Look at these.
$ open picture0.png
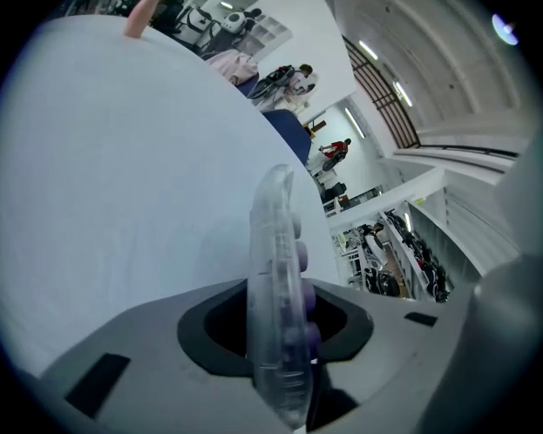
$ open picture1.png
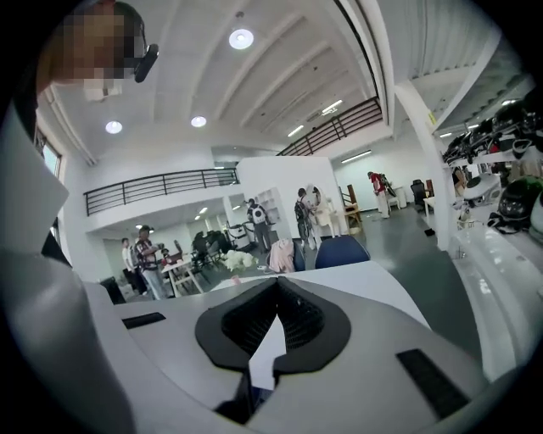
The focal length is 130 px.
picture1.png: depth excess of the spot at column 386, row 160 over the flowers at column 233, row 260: 9.2 feet
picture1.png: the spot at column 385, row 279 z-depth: 1.6 feet
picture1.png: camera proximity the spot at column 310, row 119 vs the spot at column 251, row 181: The spot at column 251, row 181
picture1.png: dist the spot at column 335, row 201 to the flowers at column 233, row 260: 9.3 feet
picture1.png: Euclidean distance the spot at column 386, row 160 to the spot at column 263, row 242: 16.6 feet
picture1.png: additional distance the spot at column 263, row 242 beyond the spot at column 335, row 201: 2.8 feet
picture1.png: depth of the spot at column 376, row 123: 8.9 feet
